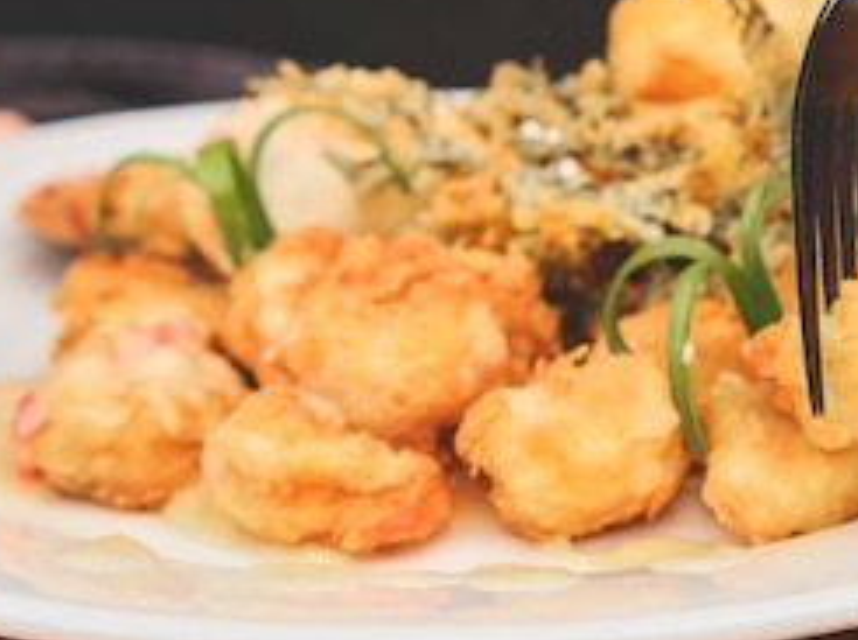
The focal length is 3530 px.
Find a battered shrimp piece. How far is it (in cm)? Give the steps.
Location: (390, 326)
Edges: (229, 320), (555, 337)
Span in pixels = √((555 - 229)² + (337 - 320)²) = 326 px
True span ≈ 4.9 cm
Depth = focal length · true span / span in pixels = 3530 · 4.9 / 326 = 53.1 cm
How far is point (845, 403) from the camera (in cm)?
50.0
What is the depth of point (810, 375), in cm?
50.0
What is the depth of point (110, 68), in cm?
82.1
